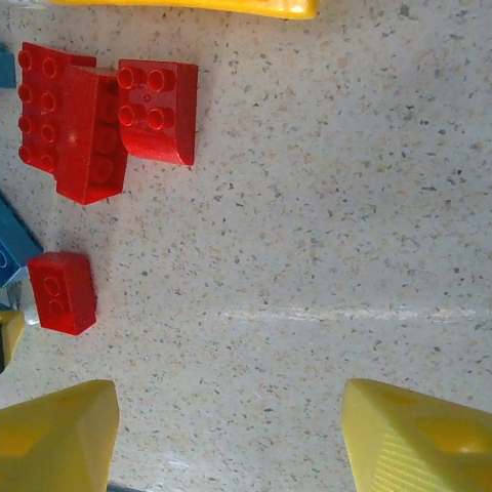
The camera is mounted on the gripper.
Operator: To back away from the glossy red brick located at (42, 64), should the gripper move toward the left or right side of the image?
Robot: right
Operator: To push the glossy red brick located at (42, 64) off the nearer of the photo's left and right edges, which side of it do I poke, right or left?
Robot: right
